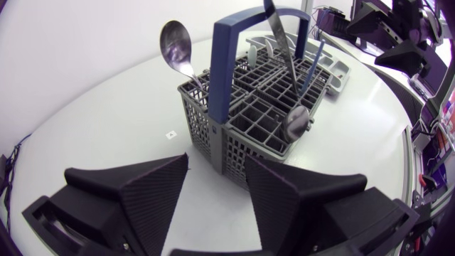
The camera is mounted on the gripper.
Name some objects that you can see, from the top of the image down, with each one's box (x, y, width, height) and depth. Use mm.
metal spoon: [264, 0, 35, 95], 113 mm
metal spoon: [160, 21, 43, 68], 147 mm
gray cutlery basket: [178, 48, 153, 141], 185 mm
metal spoon: [282, 106, 28, 37], 129 mm

